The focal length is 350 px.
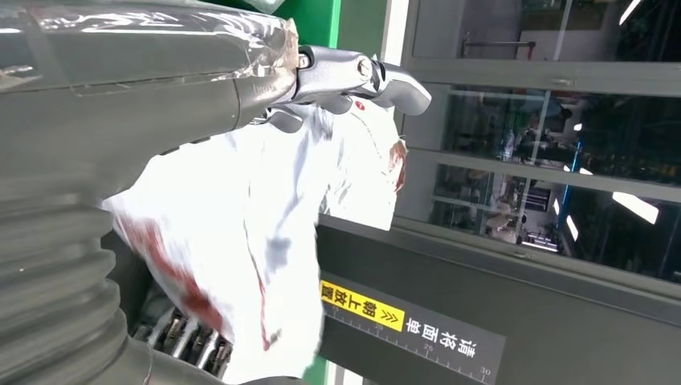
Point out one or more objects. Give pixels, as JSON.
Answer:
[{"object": "parcel", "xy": [240, 208]}]

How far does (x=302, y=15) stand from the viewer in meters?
0.375
